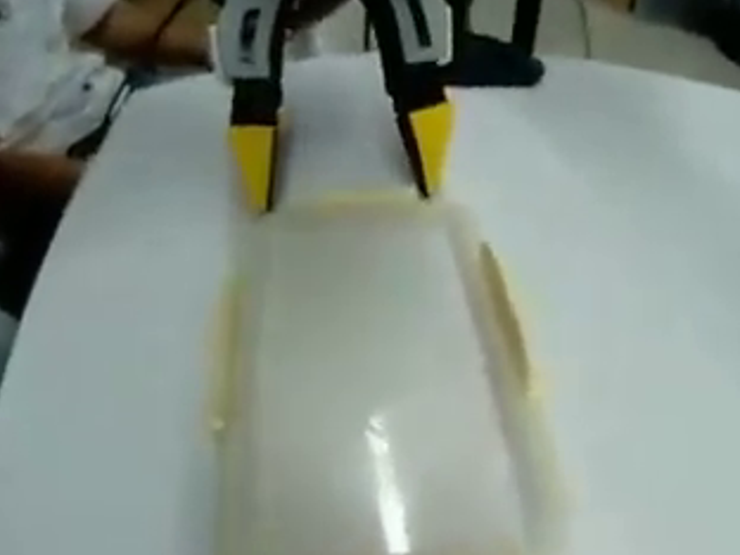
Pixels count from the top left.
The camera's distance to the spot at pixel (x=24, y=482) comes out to 156 millimetres.
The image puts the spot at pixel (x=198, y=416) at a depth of 177 millimetres.
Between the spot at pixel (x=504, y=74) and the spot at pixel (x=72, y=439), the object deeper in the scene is the spot at pixel (x=504, y=74).
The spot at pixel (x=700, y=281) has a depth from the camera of 228 millimetres.
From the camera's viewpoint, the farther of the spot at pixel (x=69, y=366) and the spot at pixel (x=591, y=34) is the spot at pixel (x=591, y=34).
